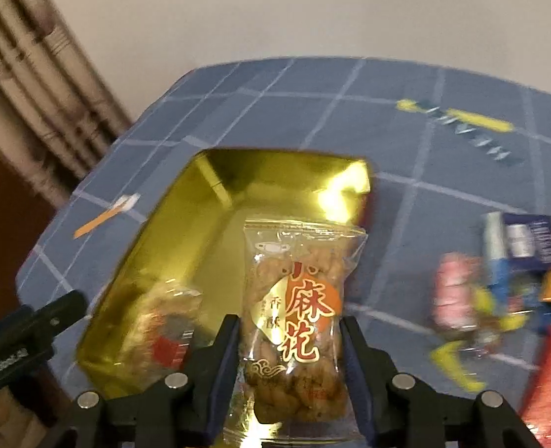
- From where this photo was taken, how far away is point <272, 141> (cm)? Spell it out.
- thirty-five centimetres
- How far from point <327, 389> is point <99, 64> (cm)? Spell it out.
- one hundred nine centimetres
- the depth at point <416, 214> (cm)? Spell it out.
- twenty-three centimetres
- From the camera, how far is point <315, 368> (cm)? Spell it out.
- nine centimetres
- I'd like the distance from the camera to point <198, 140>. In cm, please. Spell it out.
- thirty-nine centimetres
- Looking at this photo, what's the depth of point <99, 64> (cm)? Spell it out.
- seventy-eight centimetres
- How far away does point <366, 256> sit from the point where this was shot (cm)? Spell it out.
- twenty-three centimetres
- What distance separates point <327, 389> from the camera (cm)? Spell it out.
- nine centimetres
